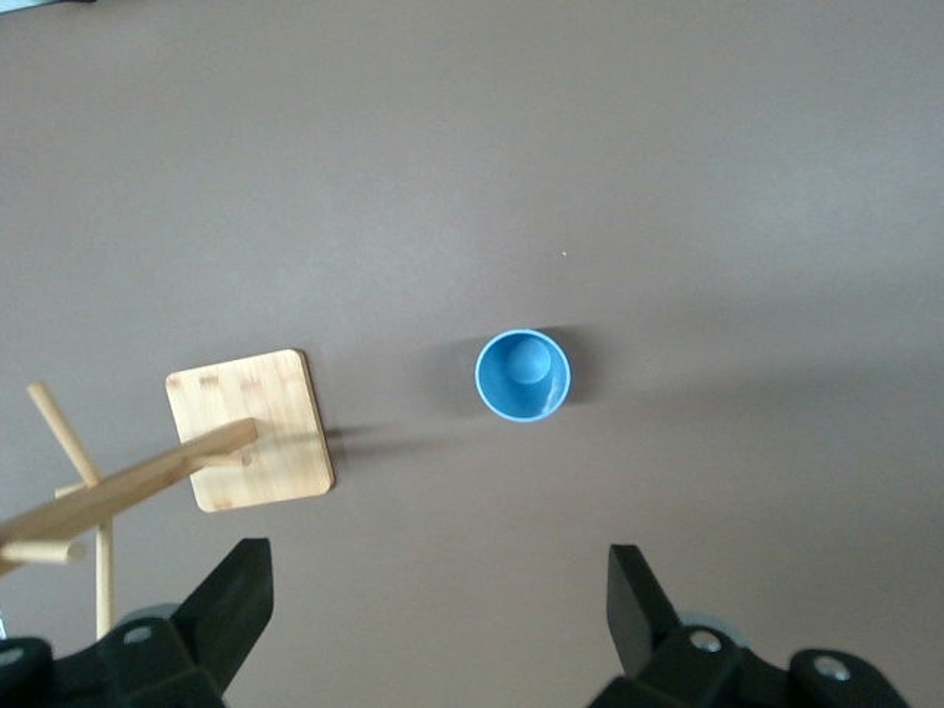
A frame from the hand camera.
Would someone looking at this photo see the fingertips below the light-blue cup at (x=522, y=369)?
yes
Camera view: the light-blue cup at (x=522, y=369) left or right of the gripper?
right
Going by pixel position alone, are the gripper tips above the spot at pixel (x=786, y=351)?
no
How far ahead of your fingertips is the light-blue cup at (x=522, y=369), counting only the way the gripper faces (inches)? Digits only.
16.6
